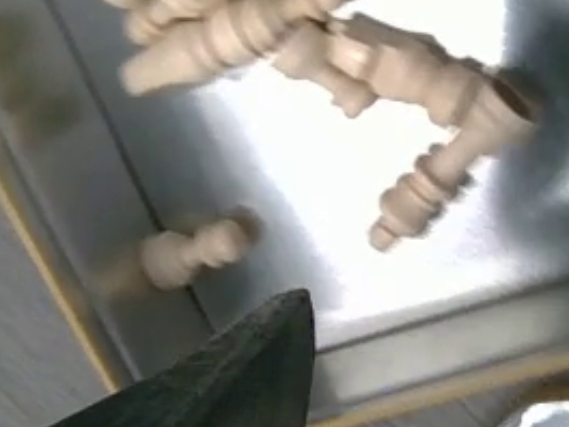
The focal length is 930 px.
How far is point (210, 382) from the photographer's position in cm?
10.9

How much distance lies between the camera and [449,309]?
0.877 ft

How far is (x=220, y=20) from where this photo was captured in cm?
24.4

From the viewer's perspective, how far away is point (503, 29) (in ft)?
0.777

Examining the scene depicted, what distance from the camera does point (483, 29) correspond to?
0.239 meters

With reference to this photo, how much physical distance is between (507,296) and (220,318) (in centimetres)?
8.8

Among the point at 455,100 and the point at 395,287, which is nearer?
the point at 455,100

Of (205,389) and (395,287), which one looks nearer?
(205,389)

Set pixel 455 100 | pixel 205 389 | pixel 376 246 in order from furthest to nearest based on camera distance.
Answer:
pixel 376 246 > pixel 455 100 > pixel 205 389

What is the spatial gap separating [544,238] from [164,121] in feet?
0.366

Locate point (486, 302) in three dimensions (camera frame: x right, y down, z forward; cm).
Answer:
(5.8, 2.6, 26.3)

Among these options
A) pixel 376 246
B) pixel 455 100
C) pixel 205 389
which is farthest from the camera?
pixel 376 246

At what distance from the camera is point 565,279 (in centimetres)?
25.2

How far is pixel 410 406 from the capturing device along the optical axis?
0.915 feet

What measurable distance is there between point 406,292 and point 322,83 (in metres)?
0.067

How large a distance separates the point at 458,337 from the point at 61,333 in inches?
5.08

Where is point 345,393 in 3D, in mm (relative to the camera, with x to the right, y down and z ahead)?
(20, 55, 286)

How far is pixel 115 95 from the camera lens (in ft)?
0.892

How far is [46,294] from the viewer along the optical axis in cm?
31.5

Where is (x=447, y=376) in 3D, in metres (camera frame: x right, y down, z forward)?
(0.049, 0.049, 0.275)

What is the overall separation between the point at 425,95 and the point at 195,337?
0.356 ft

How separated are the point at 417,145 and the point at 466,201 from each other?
0.021 meters

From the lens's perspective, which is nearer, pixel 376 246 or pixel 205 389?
pixel 205 389
